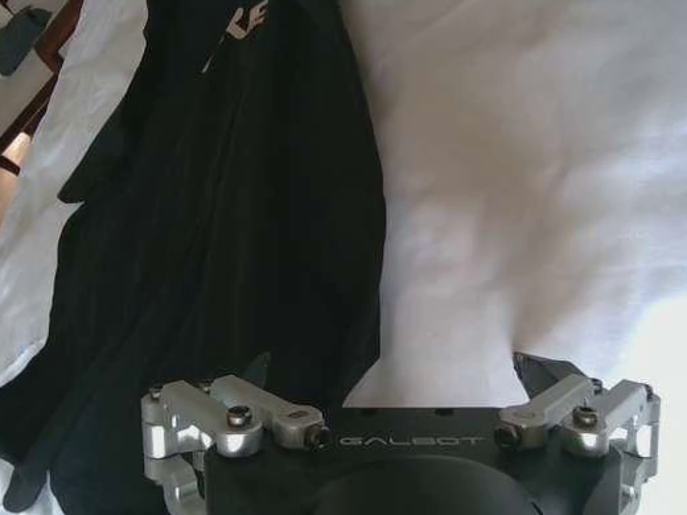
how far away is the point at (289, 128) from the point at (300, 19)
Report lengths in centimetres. I'd say 10.0 centimetres.
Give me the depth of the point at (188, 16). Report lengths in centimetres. It's about 59.1 centimetres away.
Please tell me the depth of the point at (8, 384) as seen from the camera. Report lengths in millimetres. I'd estimate 453 millimetres.
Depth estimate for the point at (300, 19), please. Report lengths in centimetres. The point at (300, 19) sits about 36.8 centimetres away.
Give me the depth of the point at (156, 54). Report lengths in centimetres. It's roughly 57.4 centimetres from the lens.
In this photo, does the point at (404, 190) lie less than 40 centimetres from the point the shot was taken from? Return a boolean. True
